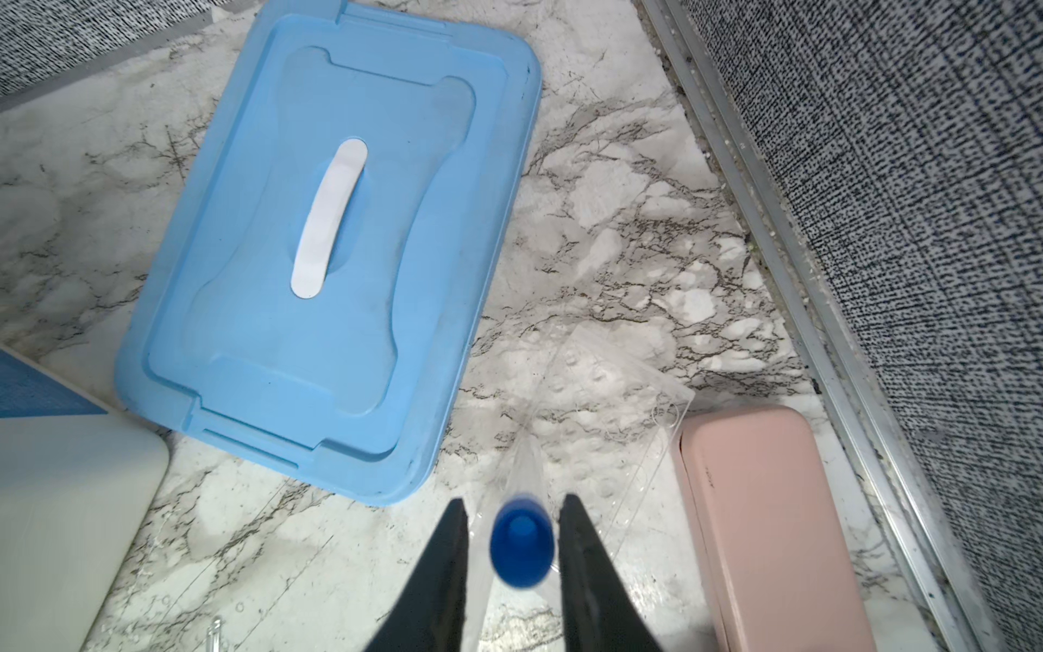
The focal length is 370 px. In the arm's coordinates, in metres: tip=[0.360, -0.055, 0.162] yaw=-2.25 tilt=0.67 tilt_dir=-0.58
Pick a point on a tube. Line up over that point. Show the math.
Tube: at (520, 541)
Where the gripper would land: (502, 521)
Gap right in the picture ≈ 0.005 m
Gap up in the picture ≈ -0.001 m
Picture right, in the arm's axes = (cos(yaw), sin(yaw)) = (cos(-2.25), sin(-2.25)) = (-0.628, -0.778)
Picture up, in the arm's axes = (-sin(yaw), cos(yaw)) = (0.778, -0.628)
Move = gap right * picture right + gap up * picture up = 0.005 * (-0.628, -0.778) + (-0.001) * (0.778, -0.628) = (-0.004, -0.003) m
Goal = tip + move = (0.360, -0.055) + (-0.004, -0.003) = (0.356, -0.058) m
Distance to move = sqrt((-0.004)^2 + (-0.003)^2) = 0.005 m
Lined up already (within 0.02 m)? 0.005 < 0.02, so yes
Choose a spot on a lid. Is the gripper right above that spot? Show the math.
Lid: at (395, 254)
Where the gripper would land: (502, 521)
Gap right in the picture ≈ -0.085 m
Gap up in the picture ≈ 0.120 m
Picture right, in the arm's axes = (cos(yaw), sin(yaw)) = (cos(-2.25), sin(-2.25)) = (-0.628, -0.778)
Picture up, in the arm's axes = (-sin(yaw), cos(yaw)) = (0.778, -0.628)
Move = gap right * picture right + gap up * picture up = -0.085 * (-0.628, -0.778) + 0.120 * (0.778, -0.628) = (0.147, -0.009) m
Goal = tip + move = (0.360, -0.055) + (0.147, -0.009) = (0.507, -0.064) m
Distance to move = sqrt(0.147^2 + (-0.009)^2) = 0.147 m
Lined up (within 0.02 m)? 0.147 >= 0.02, so no
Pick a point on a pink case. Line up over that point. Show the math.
Pink case: at (761, 536)
Where the gripper would land: (502, 521)
Gap right in the picture ≈ 0.130 m
Gap up in the picture ≈ -0.040 m
Picture right, in the arm's axes = (cos(yaw), sin(yaw)) = (cos(-2.25), sin(-2.25)) = (-0.628, -0.778)
Picture up, in the arm's axes = (-sin(yaw), cos(yaw)) = (0.778, -0.628)
Move = gap right * picture right + gap up * picture up = 0.130 * (-0.628, -0.778) + (-0.040) * (0.778, -0.628) = (-0.113, -0.076) m
Goal = tip + move = (0.360, -0.055) + (-0.113, -0.076) = (0.247, -0.131) m
Distance to move = sqrt((-0.113)^2 + (-0.076)^2) = 0.136 m
Lined up already (within 0.02 m)? 0.136 >= 0.02, so no
